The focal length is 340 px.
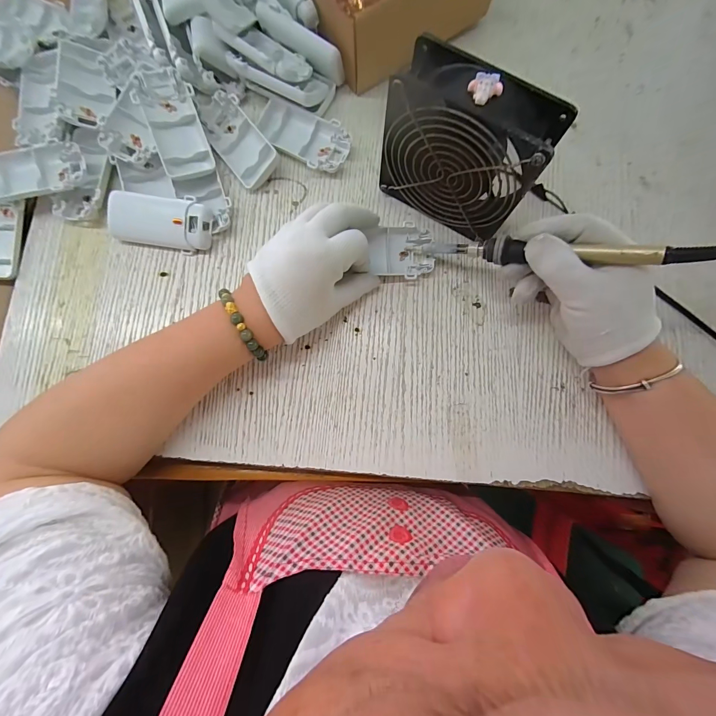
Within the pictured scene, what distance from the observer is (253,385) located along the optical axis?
0.311 metres

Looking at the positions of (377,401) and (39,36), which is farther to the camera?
(39,36)

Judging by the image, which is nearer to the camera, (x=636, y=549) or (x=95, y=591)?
(x=95, y=591)

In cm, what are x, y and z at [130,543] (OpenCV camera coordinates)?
(-14.9, 12.1, 22.1)

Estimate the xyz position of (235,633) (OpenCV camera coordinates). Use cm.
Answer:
(-6.5, 14.6, 18.0)

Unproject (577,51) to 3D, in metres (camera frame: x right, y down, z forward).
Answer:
(0.226, -0.316, 0.348)

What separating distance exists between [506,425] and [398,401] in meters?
0.100

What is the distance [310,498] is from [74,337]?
0.267 meters

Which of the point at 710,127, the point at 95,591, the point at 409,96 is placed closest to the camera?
the point at 95,591

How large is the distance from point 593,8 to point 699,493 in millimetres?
479

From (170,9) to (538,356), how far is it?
470 millimetres

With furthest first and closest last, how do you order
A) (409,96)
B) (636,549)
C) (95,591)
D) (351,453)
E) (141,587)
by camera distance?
(636,549), (351,453), (409,96), (141,587), (95,591)

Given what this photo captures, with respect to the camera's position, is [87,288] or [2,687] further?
[87,288]

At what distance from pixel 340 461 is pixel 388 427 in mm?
52

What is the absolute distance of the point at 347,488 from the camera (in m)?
0.296

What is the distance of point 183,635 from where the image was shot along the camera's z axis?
0.170 m

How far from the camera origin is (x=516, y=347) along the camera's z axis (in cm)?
31.3

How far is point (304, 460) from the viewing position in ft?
0.984

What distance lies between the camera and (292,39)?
0.320m

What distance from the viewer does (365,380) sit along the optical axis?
1.019 feet

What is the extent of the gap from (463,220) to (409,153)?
2.96 inches

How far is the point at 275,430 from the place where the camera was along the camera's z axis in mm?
304

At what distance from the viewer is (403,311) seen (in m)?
0.320
